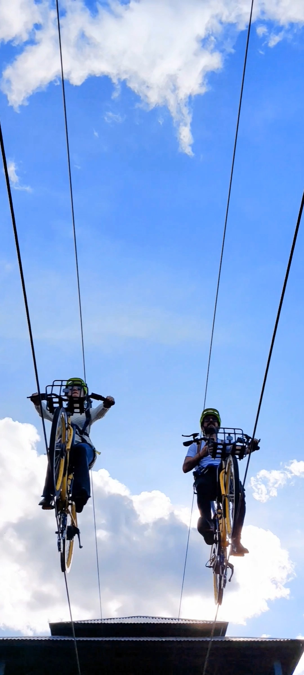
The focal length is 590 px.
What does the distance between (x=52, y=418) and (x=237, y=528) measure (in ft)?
10.3

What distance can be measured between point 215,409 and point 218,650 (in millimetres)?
6054

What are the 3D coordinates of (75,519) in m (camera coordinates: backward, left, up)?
(-8.51, 1.11, -2.65)

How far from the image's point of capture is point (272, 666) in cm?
1245

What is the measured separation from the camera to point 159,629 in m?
14.2

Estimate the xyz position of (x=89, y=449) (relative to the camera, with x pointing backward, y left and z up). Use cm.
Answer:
(-852, 91, -163)

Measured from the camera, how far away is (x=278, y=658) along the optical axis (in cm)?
1249

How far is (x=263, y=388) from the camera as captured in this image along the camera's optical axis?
6.32 meters

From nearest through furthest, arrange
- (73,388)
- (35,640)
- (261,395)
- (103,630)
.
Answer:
(261,395) → (73,388) → (35,640) → (103,630)

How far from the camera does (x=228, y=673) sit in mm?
12516

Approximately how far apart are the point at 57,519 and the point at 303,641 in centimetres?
775

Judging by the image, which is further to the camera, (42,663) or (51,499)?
(42,663)

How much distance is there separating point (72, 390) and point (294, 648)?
330 inches

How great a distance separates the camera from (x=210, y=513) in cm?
914

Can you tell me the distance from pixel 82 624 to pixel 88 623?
0.15 meters

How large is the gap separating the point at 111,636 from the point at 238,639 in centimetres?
359

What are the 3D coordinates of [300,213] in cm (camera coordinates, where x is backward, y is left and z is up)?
(-488, -124, 104)

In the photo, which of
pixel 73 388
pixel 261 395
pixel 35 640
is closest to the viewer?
pixel 261 395

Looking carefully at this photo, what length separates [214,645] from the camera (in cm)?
1225

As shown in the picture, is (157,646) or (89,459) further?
(157,646)

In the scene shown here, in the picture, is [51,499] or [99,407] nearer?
[51,499]

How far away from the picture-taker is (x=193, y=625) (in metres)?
14.5

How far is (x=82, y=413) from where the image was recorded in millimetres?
8203
